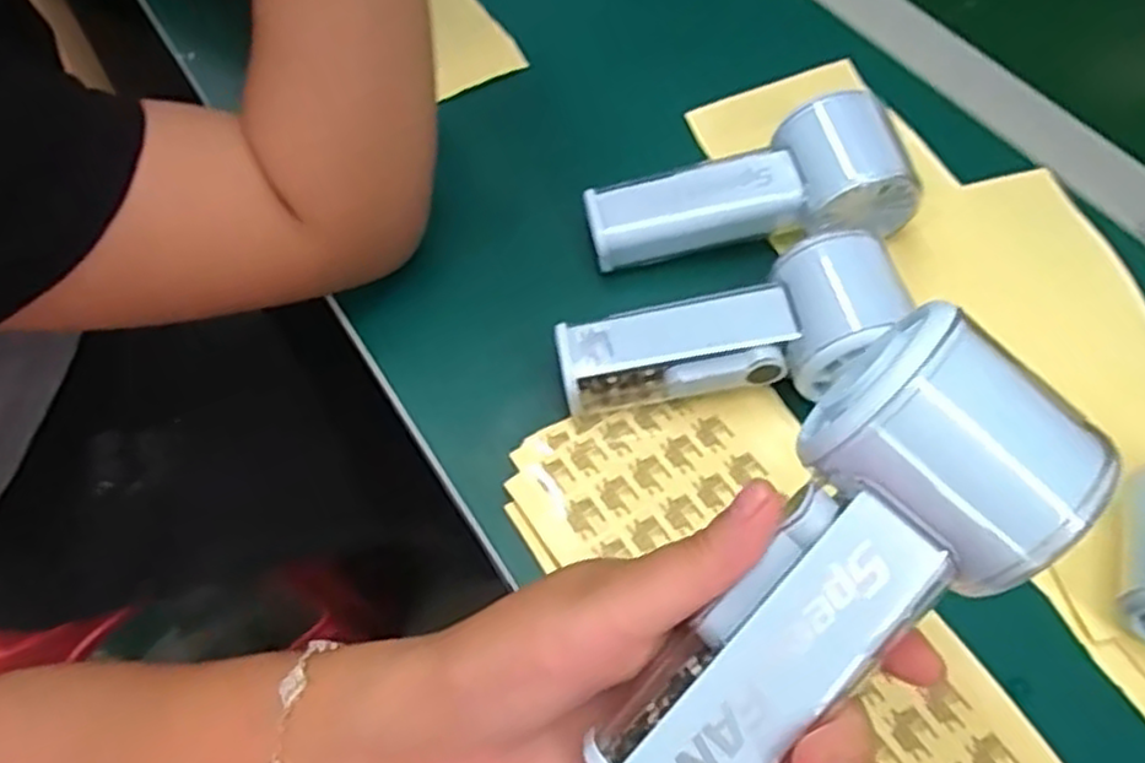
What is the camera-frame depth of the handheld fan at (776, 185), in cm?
40.1
